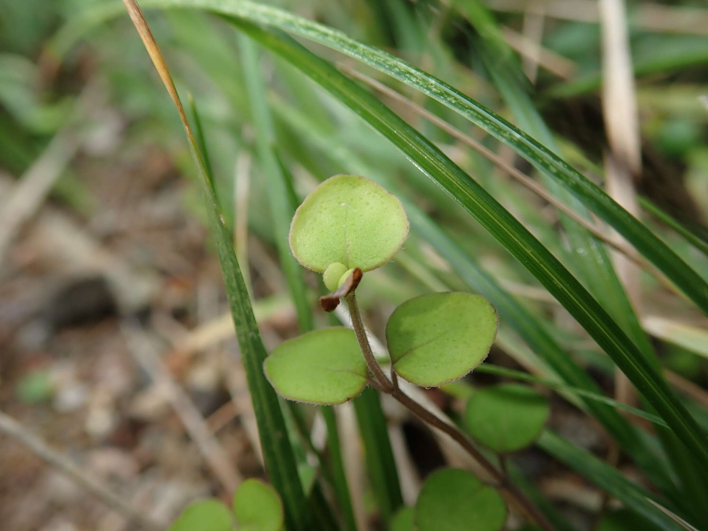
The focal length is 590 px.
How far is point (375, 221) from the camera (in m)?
0.040
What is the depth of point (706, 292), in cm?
5.0
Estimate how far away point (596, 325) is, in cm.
4.6
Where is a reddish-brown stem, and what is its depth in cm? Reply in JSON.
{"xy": [366, 344], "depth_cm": 4.2}
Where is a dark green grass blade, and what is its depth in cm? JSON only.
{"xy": [243, 325], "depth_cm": 5.0}
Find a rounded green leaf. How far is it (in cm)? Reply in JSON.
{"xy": [347, 224], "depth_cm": 4.0}
